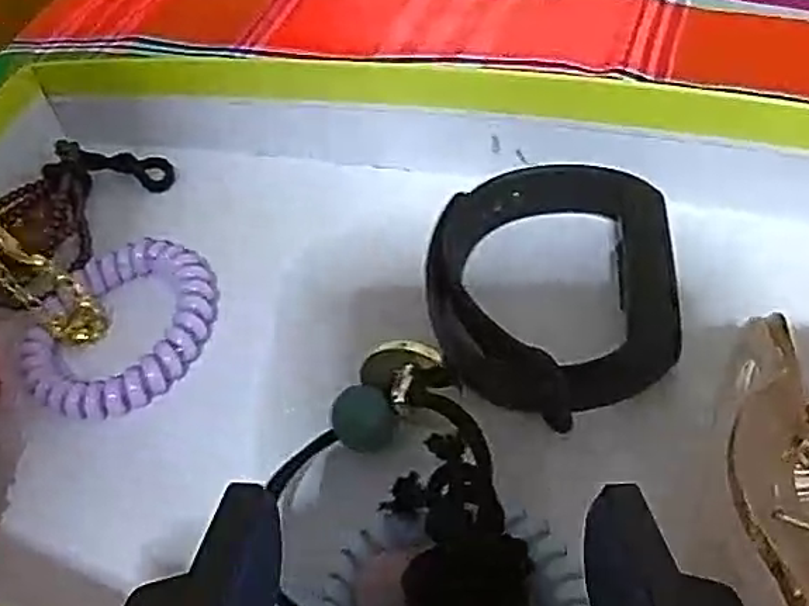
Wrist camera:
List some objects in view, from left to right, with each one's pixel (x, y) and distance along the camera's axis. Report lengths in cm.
purple spiral hair tie: [47, 371], 20.3 cm
black fitness band: [507, 371], 16.8 cm

